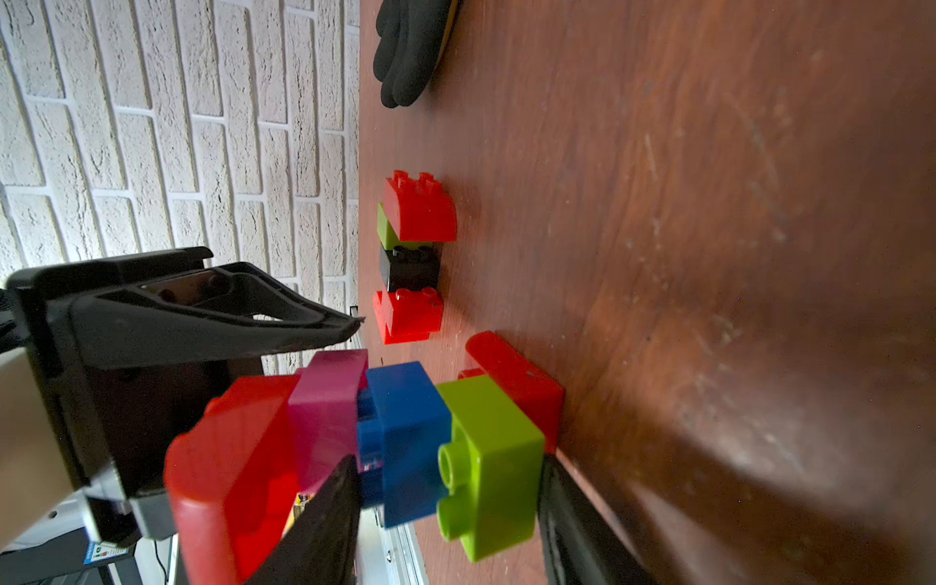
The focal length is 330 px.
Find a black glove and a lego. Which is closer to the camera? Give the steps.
Black glove: at (414, 23), depth ≈ 15.7 cm
Lego: at (492, 456), depth ≈ 7.7 cm
Compare the depths: 7.7 < 15.7
Closer: lego
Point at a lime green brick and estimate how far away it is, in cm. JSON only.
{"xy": [385, 230], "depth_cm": 20.0}
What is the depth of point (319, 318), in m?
0.134
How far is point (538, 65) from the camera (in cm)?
10.3
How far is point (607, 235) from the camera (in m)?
0.082
